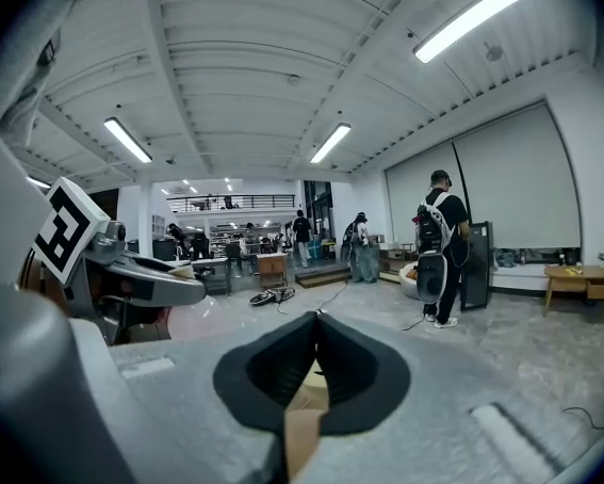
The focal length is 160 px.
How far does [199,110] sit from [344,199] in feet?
15.205

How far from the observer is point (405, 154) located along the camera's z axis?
2.781 meters

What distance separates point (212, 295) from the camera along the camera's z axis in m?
3.395

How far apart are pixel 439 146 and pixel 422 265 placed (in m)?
2.751

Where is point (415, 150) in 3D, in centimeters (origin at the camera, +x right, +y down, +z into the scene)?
(233.7, -186.3, 255.4)

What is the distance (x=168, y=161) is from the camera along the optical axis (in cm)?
226.9

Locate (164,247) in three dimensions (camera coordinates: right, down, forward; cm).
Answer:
(-336.0, 18.7, 330.9)

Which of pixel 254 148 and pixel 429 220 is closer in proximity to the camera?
pixel 429 220

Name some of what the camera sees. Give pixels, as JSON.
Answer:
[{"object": "container", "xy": [303, 440]}]

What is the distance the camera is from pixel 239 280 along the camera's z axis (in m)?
3.795

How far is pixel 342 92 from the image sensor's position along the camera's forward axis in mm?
1514

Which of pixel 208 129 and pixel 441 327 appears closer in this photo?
pixel 441 327

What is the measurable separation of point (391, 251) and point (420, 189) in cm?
150.1

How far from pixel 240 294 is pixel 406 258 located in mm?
3739

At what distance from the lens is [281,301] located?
290.9 cm

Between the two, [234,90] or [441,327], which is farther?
[234,90]

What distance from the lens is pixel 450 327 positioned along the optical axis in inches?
47.77

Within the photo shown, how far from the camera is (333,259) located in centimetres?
564.3
